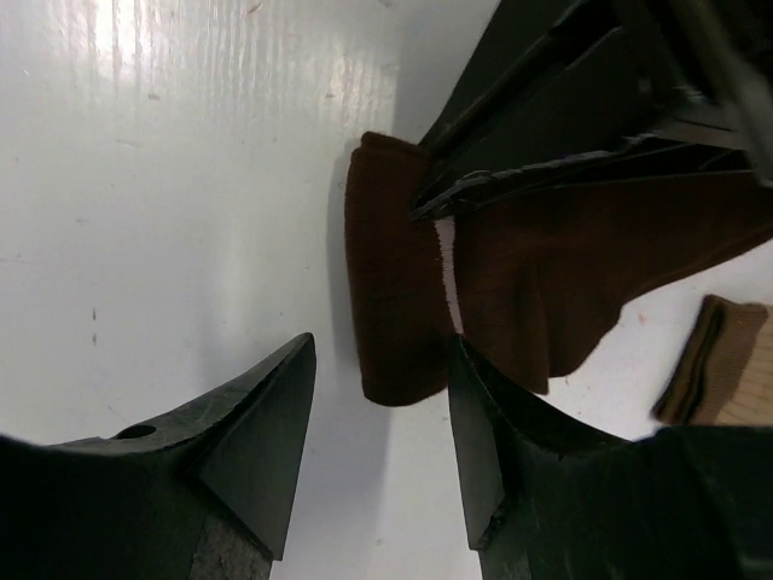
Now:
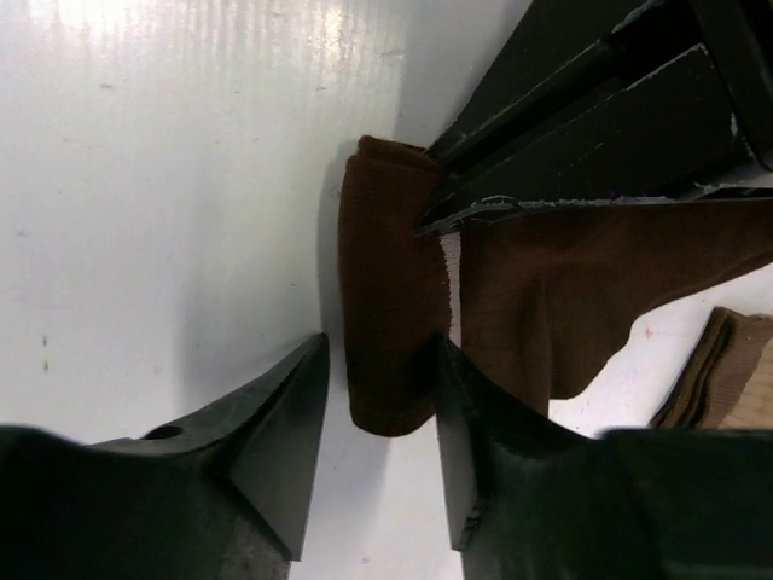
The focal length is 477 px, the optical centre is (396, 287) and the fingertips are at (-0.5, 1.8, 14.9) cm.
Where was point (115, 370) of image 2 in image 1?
[152, 343]
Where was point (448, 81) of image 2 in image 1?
[438, 87]
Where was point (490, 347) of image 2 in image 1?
[490, 325]
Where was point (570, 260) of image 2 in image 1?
[559, 243]
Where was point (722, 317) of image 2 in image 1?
[713, 303]
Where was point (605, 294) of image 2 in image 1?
[595, 276]
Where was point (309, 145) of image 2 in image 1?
[320, 144]
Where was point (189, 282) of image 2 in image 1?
[215, 264]
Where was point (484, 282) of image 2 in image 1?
[479, 262]
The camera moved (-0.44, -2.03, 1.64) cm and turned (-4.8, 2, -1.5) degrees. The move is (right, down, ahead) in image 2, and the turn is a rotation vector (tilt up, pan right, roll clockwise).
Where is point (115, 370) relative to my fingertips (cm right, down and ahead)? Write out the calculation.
Same point in image 1: (152, 343)
Lens distortion: small
Corrected for the turn = (152, 343) rotated by (4.8, -2, 1.5) degrees = (131, 297)
Shift in y = 297 - 370 = -73 px
Pixels from centre = 297 - 287 = 10 px
Depth = (focal length · move down - pixels from centre · move ahead) / shift = (477 · (-2.03) - 10 · 1.64) / (-73) = (-968.31 - 16.4) / (-73) = -984.71 / (-73) = 13.5 cm
Right of the camera ≈ -8.1 cm
Down from the camera ≈ 2.4 cm
From the fingertips = (right, down, depth) - fingertips = (-8.1, 2.4, 13.5) - (-0.5, 1.8, 14.9) = (-7.6, 0.6, -1.4) cm
Between the fingers? no
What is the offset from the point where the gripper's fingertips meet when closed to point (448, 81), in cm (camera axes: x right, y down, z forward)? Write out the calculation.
Same point in image 1: (438, 87)
Lens distortion: small
Corrected for the turn = (438, 87) rotated by (4.8, -2, 1.5) degrees = (429, 40)
Shift in y = 40 - 81 = -41 px
Pixels from centre = 40 - 287 = -247 px
Depth = (focal length · move down - pixels from centre · move ahead) / shift = (477 · (-2.03) - (-247) · 1.64) / (-41) = (-968.31 - (-405.08)) / (-41) = -563.23 / (-41) = 13.7 cm
Right of the camera = (x - centre x) · depth / focal length = (448 - 396) · 13.7 / 477 = 1.5 cm
Down from the camera = (y - centre y) · depth / focal length = (81 - 287) · 13.7 / 477 = -5.9 cm
From the fingertips = (right, down, depth) - fingertips = (1.5, -5.9, 13.7) - (-0.5, 1.8, 14.9) = (2.0, -7.7, -1.2) cm
Between the fingers? no
